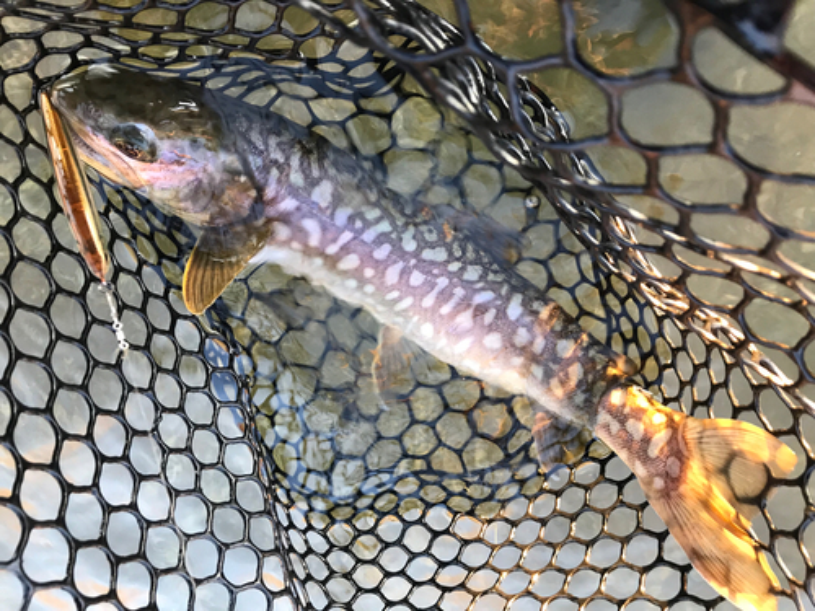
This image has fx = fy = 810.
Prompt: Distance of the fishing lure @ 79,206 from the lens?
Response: Around 9.8 inches.

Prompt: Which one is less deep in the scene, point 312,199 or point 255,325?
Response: Going with point 312,199.

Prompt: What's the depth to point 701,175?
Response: About 13.5 inches from the camera.

